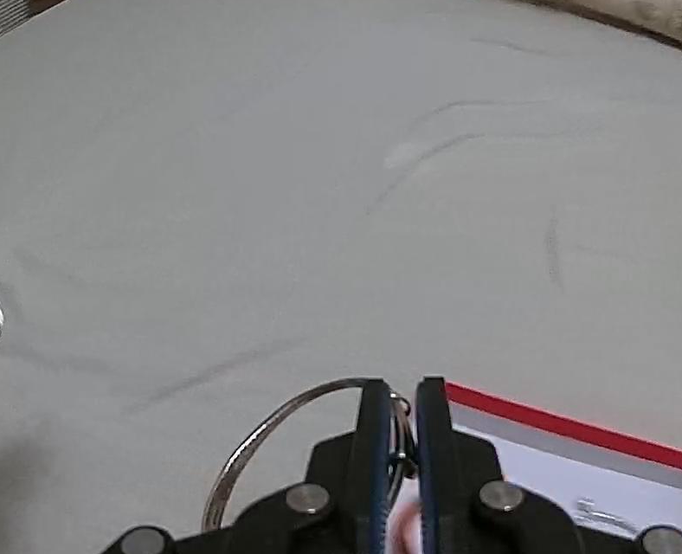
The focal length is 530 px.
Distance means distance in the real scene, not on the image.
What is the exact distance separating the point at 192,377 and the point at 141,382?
0.04 metres

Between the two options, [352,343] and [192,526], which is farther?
[352,343]

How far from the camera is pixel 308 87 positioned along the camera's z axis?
0.66 meters

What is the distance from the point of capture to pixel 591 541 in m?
0.07

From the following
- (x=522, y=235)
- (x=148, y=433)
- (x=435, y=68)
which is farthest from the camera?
(x=435, y=68)

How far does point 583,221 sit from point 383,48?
449 millimetres

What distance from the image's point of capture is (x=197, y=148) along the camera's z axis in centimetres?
55.2

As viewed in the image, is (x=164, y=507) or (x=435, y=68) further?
(x=435, y=68)

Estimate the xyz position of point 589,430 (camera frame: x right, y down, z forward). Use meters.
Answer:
(0.146, 0.094, 0.285)

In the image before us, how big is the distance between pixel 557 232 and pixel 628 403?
187 mm

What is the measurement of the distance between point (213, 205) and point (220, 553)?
438 mm

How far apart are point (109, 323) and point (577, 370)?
1.152ft

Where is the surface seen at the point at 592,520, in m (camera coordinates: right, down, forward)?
(0.146, 0.149, 0.271)

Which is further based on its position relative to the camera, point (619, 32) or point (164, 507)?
point (619, 32)

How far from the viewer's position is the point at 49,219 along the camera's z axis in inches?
18.46

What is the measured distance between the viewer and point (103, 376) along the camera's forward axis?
349 millimetres

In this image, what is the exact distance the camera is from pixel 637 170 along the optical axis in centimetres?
54.9

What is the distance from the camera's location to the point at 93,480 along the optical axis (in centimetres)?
29.3

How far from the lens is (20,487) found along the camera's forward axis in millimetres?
283

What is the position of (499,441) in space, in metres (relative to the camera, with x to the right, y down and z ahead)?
(0.098, 0.105, 0.315)

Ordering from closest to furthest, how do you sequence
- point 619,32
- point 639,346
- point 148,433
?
point 148,433
point 639,346
point 619,32

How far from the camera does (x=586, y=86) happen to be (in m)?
0.71

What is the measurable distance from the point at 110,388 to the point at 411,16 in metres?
0.83
